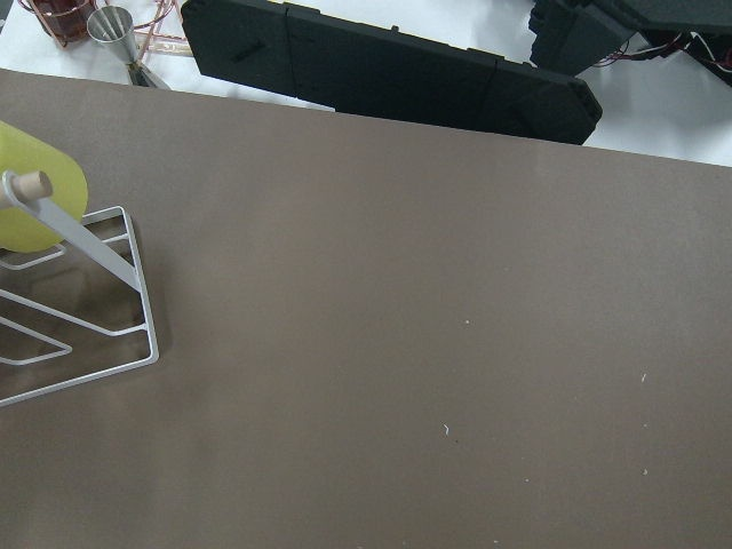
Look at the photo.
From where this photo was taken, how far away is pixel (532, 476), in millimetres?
400 millimetres
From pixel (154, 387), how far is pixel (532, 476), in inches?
12 inches
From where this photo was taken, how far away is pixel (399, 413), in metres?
0.41 metres
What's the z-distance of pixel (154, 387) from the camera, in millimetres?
407 millimetres
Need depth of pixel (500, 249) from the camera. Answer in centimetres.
45 centimetres
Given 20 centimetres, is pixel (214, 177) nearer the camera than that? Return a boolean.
false
